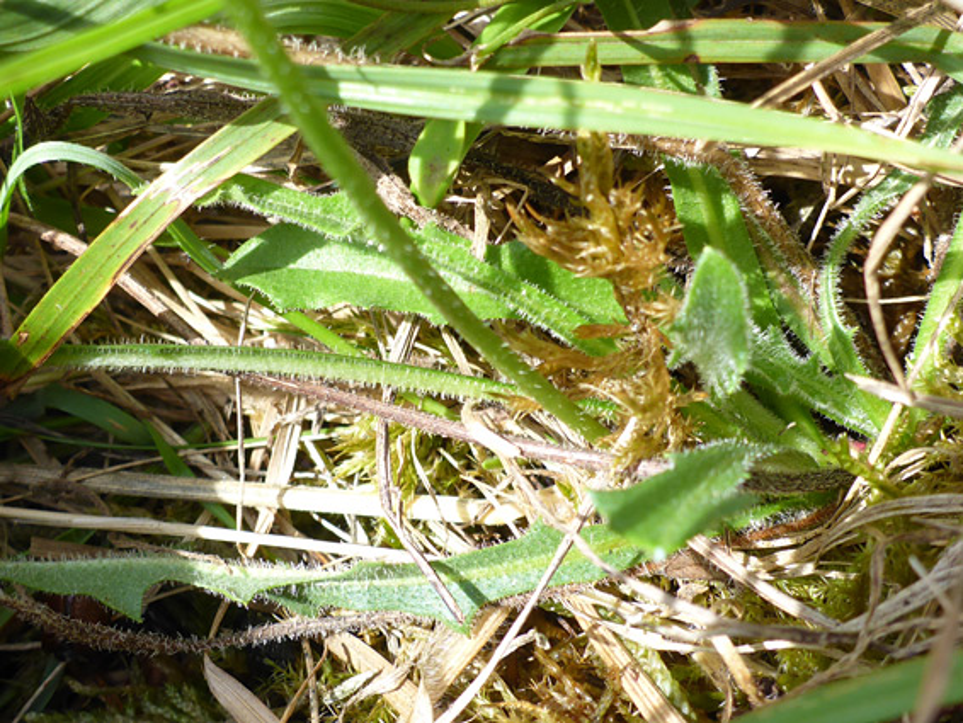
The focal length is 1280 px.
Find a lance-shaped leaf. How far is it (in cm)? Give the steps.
Position in the image: (681, 497)
Edges: (613, 529), (766, 451)
Size in the image = √((766 - 613)² + (529 - 451)²) = 172 px
Actual size ≈ 1.7 cm
Distance from the camera = focal length × actual size / size in the image = 1280 × 1.7 / 172 = 12.7 cm
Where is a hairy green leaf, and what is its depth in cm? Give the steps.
Position in the image: (385, 283)
Edges: (205, 201), (623, 317)
Size in the image = √((623 - 205)² + (317 - 201)²) = 434 px
Actual size ≈ 5.7 cm
Distance from the camera = focal length × actual size / size in the image = 1280 × 5.7 / 434 = 16.8 cm
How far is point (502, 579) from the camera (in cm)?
16.2
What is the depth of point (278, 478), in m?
0.19
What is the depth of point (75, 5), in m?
0.16
